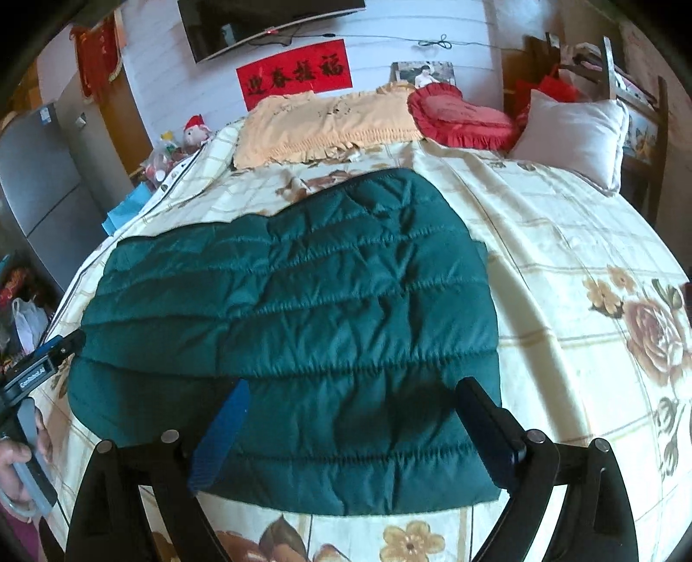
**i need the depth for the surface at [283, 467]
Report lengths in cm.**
It's roughly 11.5 cm from the lens.

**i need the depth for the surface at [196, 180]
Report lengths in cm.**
It's roughly 76.8 cm from the lens.

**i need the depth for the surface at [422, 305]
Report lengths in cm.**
It's roughly 14.6 cm from the lens.

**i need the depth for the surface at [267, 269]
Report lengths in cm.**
It's roughly 19.1 cm from the lens.

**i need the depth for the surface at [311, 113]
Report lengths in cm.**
It's roughly 75.0 cm from the lens.

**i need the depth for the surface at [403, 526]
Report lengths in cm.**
It's roughly 12.8 cm from the lens.

